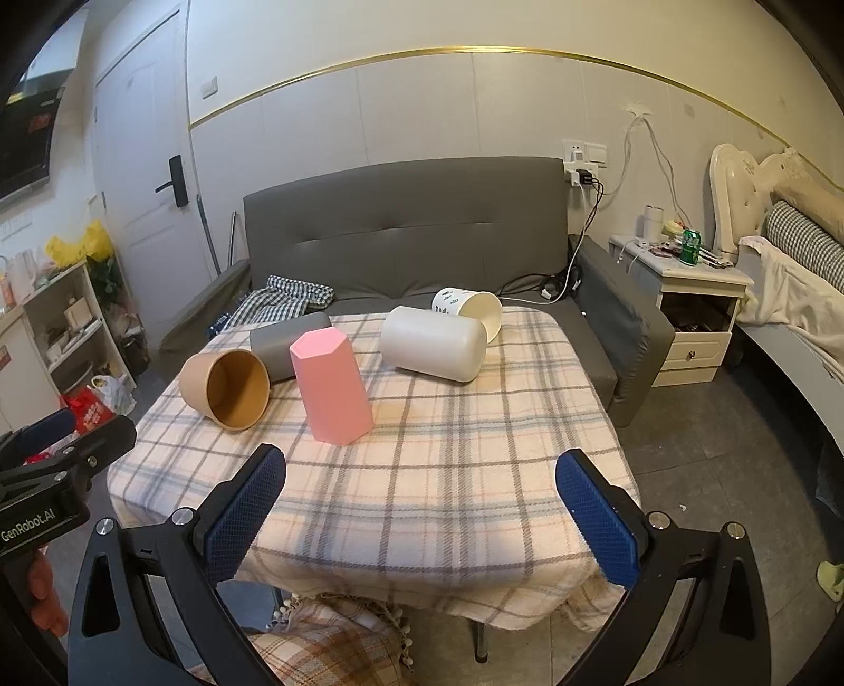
**Question:** If the image is cropped to the columns between its left edge and the white cup at (481, 306)'s center, is the tan cup at (227, 384)'s center inside the crop?
a) yes
b) no
**Answer:** a

**Question:** To grab the pink box-shaped cup at (338, 408) from the side while staying clear of the white cup at (481, 306), approach from its left or right side, camera's view?
a) left
b) right
**Answer:** a

